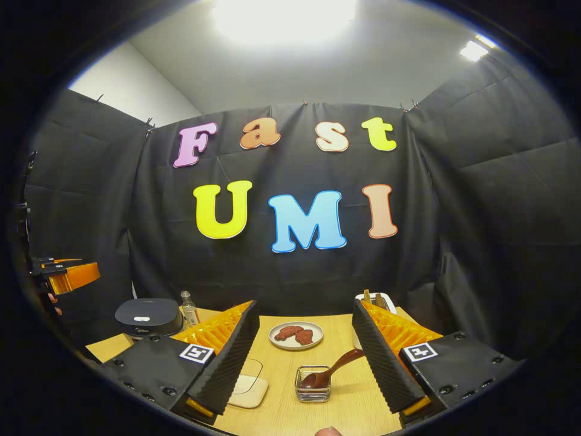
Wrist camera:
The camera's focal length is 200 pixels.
- depth of the point at [163, 248] (millimetres): 953
- the point at [423, 235] camera range (millimetres): 858
- camera range to the point at [282, 98] (millimetres): 2493
- the point at [238, 155] z distance from camera (millimetres): 1044
- the point at [275, 132] camera depth (millimetres): 1053
- the point at [232, 119] observed depth (millimetres): 1108
- true distance the point at [163, 248] to the point at [275, 132] (millimetres): 1022
- the point at [216, 293] camera depth (millimetres): 924
